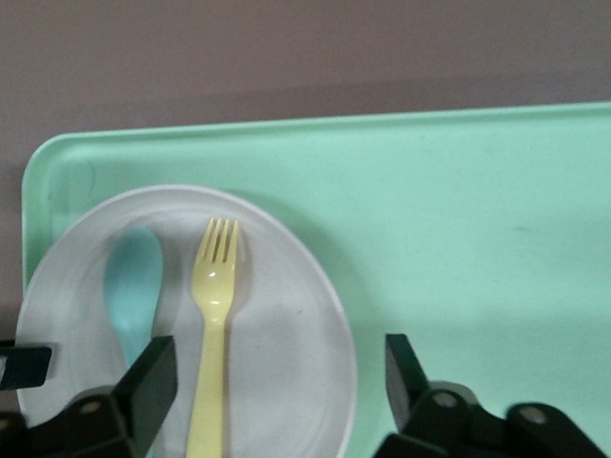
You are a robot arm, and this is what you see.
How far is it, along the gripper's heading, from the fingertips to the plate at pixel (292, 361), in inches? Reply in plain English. The remaining forward travel before the fingers are even with the plate at pixel (292, 361) is 3.0 in.
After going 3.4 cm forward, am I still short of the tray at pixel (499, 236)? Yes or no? Yes
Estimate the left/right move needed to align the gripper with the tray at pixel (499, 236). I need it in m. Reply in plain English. The left/right gap between the gripper fingers and the tray at pixel (499, 236) measures 0.113 m to the right.
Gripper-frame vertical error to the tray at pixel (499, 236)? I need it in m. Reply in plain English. The gripper's vertical error to the tray at pixel (499, 236), expressed in its own frame, is 0.027 m up.
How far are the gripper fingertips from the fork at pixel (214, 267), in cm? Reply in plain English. Distance from the claw tips to the fork at pixel (214, 267) is estimated at 9.6 cm.
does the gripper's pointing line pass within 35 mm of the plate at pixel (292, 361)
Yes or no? No
